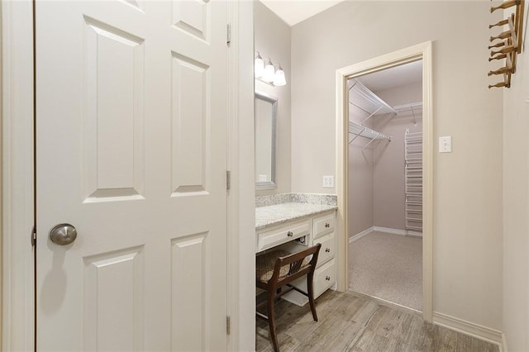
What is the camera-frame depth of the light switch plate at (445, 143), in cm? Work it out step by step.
Edge pixels: (445, 136), (445, 152)
True size across the line of sight ≈ 12.2 cm
Size in pixels = 152 - 136 = 16 px
Focal length ≈ 240 px
Distance from the camera = focal length × true size / size in pixels = 240 × 12.2 / 16 = 183.0 cm
